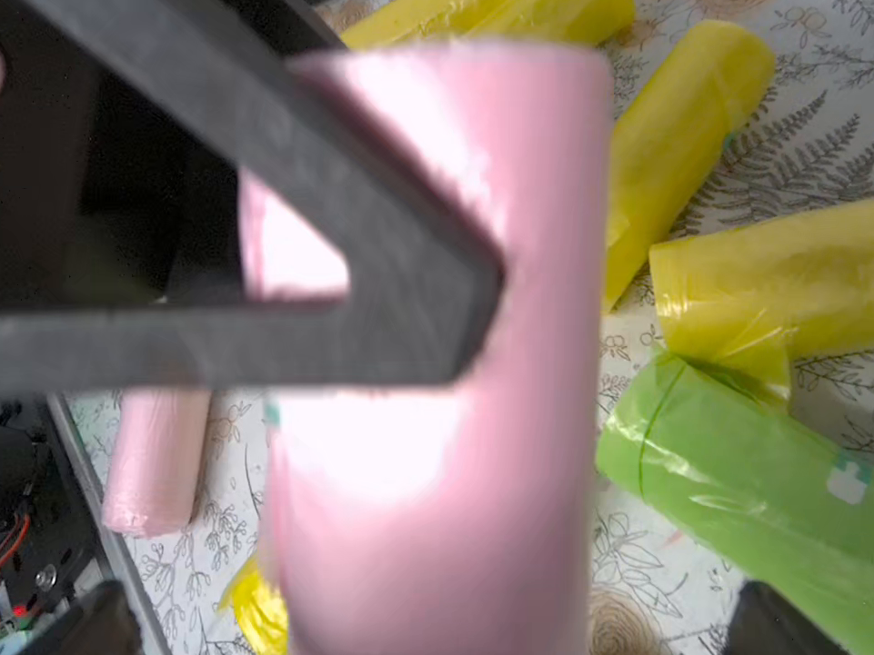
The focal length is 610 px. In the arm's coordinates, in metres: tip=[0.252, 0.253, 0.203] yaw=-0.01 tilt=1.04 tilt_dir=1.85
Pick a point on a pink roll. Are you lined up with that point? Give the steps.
Pink roll: pixel (435, 478)
Where the gripper would land if it went straight down: (434, 614)
Error right in the image: about 0.013 m
Error up in the image: about 0.013 m
Image right, in the arm's axes = (cos(yaw), sin(yaw)) = (cos(-0.01), sin(-0.01)) = (1.000, -0.010)
Image up, in the arm's axes = (-sin(yaw), cos(yaw)) = (0.010, 1.000)
Move = error right * image right + error up * image up = 0.013 * (1.000, -0.010) + 0.013 * (0.010, 1.000) = (0.013, 0.013) m
Target = tip + move = (0.252, 0.253) + (0.013, 0.013) = (0.265, 0.266) m
Distance to move = sqrt(0.013^2 + 0.013^2) = 0.018 m
Lined up (within 0.02 m)? 0.018 < 0.02, so yes
